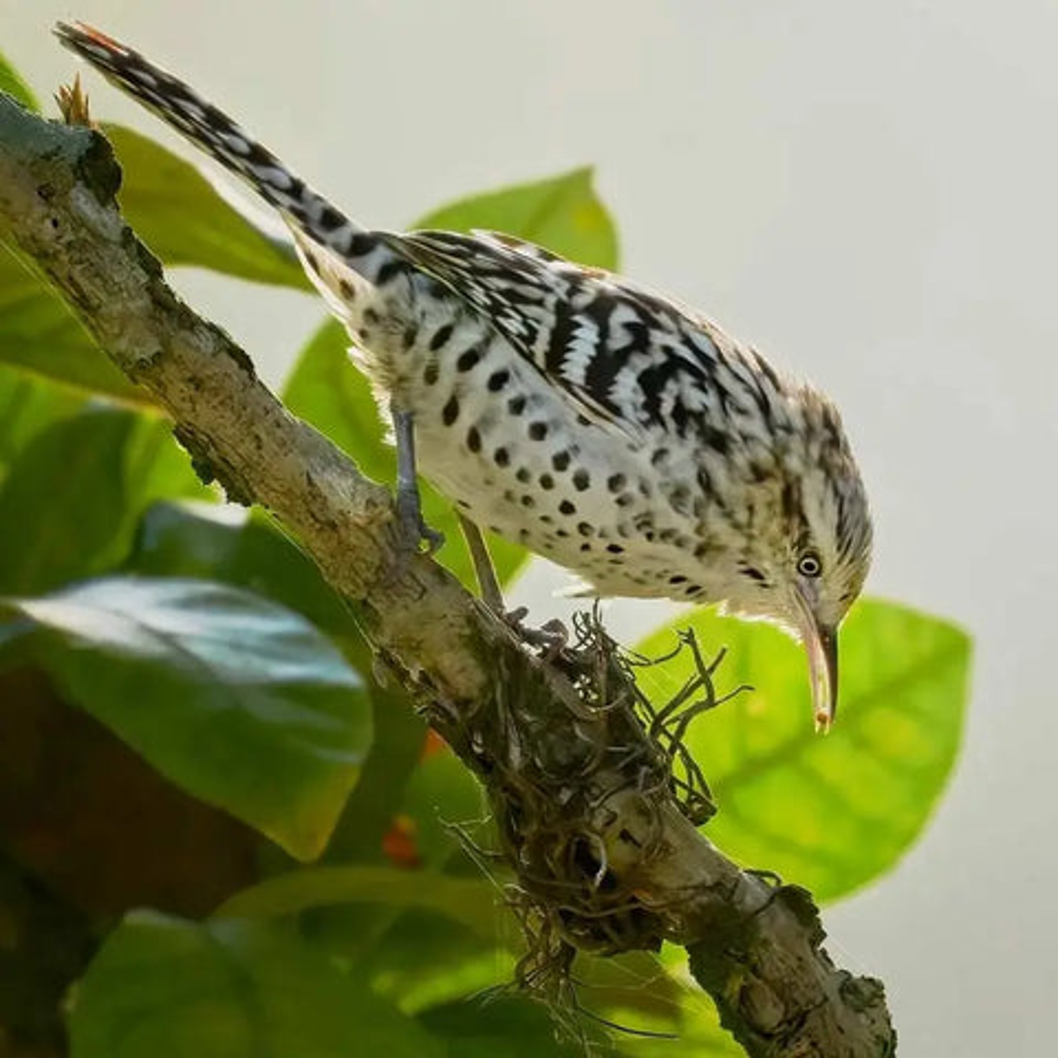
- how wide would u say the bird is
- Looks like 58 millimeters.
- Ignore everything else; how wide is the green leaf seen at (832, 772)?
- Roughly 55 millimeters.
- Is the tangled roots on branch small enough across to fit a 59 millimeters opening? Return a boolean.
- true
